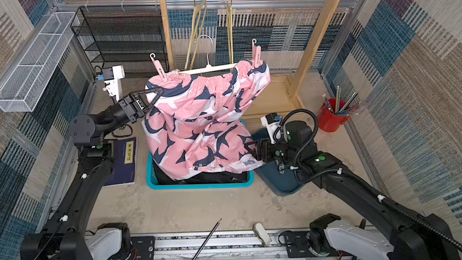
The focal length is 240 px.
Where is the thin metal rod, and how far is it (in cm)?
(205, 243), 76.1 cm
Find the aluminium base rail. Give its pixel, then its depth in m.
(236, 255), 0.742 m
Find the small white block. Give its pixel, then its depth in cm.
(259, 229), 75.3 cm
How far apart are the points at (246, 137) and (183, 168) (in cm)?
24.7
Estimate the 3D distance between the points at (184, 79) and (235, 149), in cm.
34.4
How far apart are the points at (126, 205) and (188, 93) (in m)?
0.493
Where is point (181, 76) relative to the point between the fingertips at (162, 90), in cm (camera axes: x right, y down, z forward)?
4.8, -3.5, -0.6
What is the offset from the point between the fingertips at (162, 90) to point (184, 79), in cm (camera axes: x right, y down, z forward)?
5.6, -2.8, -0.1
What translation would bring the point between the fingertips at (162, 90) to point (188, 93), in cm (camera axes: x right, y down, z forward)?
6.5, 0.8, 0.6
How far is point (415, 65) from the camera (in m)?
0.736
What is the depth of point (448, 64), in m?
0.637
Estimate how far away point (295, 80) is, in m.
1.002
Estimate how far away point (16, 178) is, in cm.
75.2
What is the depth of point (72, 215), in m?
0.438
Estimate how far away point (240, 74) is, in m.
0.652
